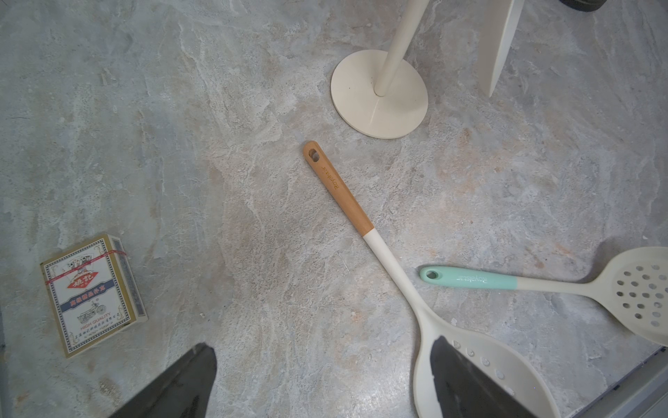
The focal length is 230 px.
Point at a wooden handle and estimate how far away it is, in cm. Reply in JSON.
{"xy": [314, 154], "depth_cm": 28.0}
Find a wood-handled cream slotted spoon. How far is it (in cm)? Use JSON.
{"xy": [499, 362], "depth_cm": 25.1}
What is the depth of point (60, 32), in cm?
30.2
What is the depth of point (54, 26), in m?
0.304
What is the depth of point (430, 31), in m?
0.372
